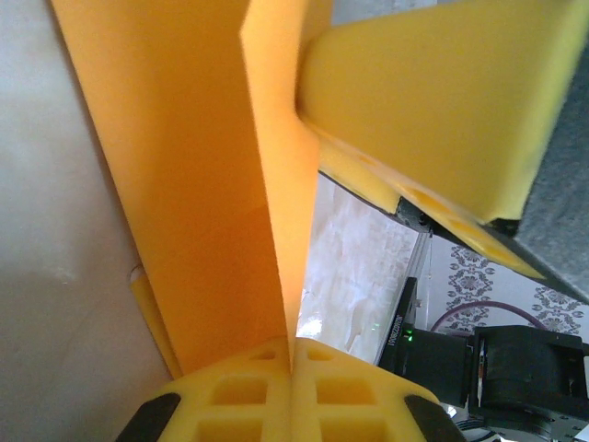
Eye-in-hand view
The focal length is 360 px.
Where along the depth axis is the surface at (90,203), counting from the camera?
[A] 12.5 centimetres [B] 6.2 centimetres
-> [B]
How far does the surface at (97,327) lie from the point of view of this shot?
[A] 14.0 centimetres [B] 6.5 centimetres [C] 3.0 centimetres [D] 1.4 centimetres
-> [B]
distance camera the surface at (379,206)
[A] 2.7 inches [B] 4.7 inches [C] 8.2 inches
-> [B]
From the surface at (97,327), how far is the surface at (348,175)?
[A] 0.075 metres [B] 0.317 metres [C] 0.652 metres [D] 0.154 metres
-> [A]
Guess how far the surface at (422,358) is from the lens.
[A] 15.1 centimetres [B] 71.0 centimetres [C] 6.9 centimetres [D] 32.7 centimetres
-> [D]
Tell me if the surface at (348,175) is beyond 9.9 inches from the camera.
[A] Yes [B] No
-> [B]
